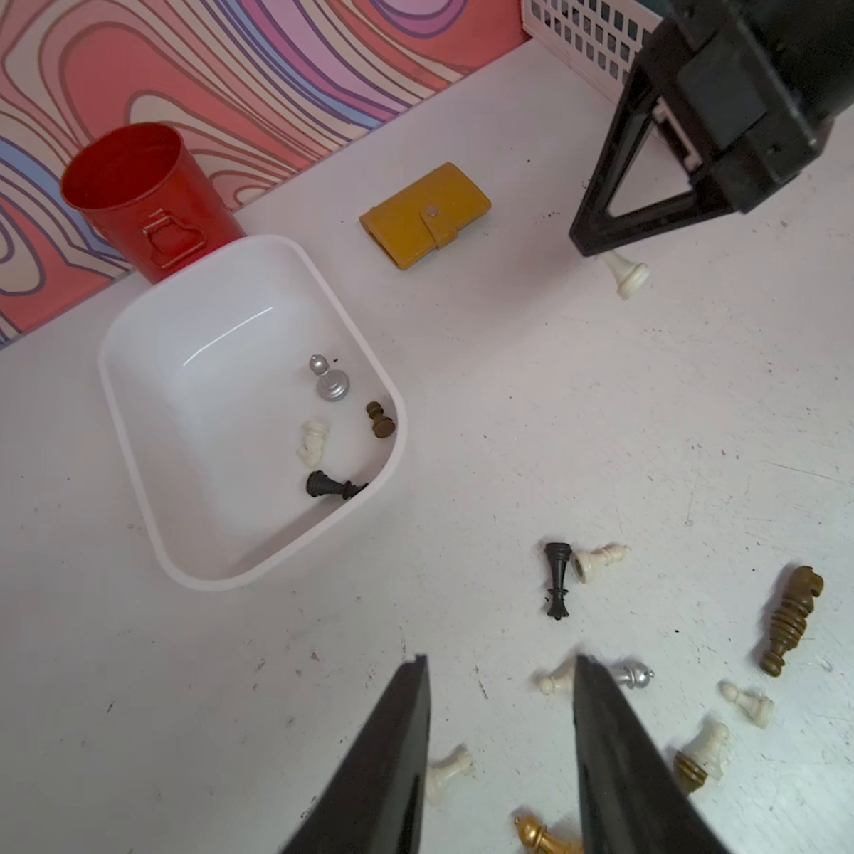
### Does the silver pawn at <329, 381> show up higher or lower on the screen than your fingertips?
higher

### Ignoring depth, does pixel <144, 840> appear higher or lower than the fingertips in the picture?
lower

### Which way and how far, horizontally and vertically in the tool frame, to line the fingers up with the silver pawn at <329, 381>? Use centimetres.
left: 13.1, down: 5.7

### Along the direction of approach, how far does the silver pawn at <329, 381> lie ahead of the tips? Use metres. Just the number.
0.285

